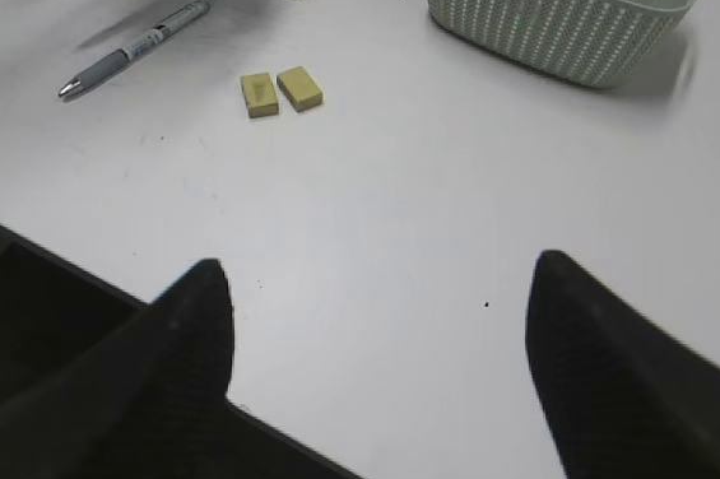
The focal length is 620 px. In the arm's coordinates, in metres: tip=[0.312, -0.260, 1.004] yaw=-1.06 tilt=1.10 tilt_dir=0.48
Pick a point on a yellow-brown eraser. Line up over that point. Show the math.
Yellow-brown eraser: at (295, 82)
Where the gripper would land: below the image
Error right in the image ≈ -0.045 m
Error up in the image ≈ 0.283 m
Image right, in the arm's axes = (cos(yaw), sin(yaw)) = (cos(-1.06), sin(-1.06)) = (0.489, -0.872)
Image up, in the arm's axes = (-sin(yaw), cos(yaw)) = (0.872, 0.489)
Move = error right × image right + error up × image up = -0.045 × (0.489, -0.872) + 0.283 × (0.872, 0.489) = (0.225, 0.178) m
Target = tip + move = (0.312, -0.260) + (0.225, 0.178) = (0.537, -0.082) m
Length of the move = √(0.225² + 0.178²) = 0.287 m
Lined up to begin with (within 0.02 m)? 0.287 ≥ 0.02, so no
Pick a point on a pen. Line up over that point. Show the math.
Pen: at (108, 66)
Where the gripper would land: below the image
Error right in the image ≈ -0.178 m
Error up in the image ≈ 0.290 m
Image right, in the arm's axes = (cos(yaw), sin(yaw)) = (cos(-1.06), sin(-1.06)) = (0.489, -0.872)
Image up, in the arm's axes = (-sin(yaw), cos(yaw)) = (0.872, 0.489)
Move = error right × image right + error up × image up = -0.178 × (0.489, -0.872) + 0.290 × (0.872, 0.489) = (0.166, 0.297) m
Target = tip + move = (0.312, -0.260) + (0.166, 0.297) = (0.478, 0.037) m
Length of the move = √(0.166² + 0.297²) = 0.340 m
Lined up to begin with (within 0.02 m)? 0.340 ≥ 0.02, so no
